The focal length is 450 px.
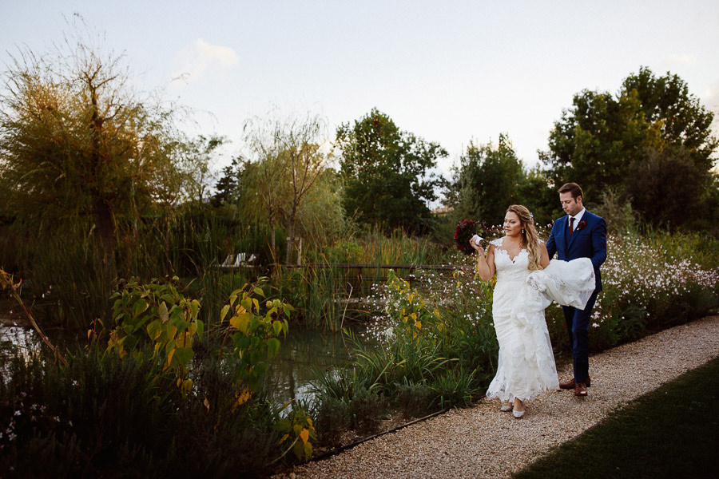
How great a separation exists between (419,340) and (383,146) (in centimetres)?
3394

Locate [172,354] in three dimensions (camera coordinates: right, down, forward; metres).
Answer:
(-1.17, 0.72, 2.85)

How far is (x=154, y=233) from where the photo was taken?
26.9 feet

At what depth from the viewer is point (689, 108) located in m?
32.8

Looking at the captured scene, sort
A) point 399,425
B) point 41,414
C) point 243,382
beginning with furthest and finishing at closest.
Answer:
point 399,425
point 243,382
point 41,414

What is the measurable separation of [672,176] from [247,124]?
14.0 metres

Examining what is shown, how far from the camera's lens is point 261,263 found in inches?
396

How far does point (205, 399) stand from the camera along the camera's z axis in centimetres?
269

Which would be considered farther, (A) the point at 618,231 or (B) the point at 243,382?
(A) the point at 618,231

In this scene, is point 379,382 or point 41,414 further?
point 379,382

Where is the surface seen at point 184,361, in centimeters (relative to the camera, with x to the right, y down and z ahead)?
(-102, 71, 265)

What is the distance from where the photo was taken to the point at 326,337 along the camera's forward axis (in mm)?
8344

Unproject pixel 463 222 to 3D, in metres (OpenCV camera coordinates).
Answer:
(1.06, -0.17, 4.61)

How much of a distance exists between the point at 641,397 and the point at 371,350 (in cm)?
360

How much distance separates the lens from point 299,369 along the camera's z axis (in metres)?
6.36

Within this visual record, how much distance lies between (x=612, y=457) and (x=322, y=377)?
104 inches

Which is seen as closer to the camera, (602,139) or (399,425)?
(399,425)

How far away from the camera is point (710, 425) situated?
3541 mm

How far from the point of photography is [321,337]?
27.3 feet

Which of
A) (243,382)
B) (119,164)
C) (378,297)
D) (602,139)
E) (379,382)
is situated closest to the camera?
(243,382)

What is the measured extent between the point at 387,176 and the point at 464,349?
2691 centimetres

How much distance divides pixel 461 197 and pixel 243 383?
18844 millimetres

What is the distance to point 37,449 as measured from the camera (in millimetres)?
1928
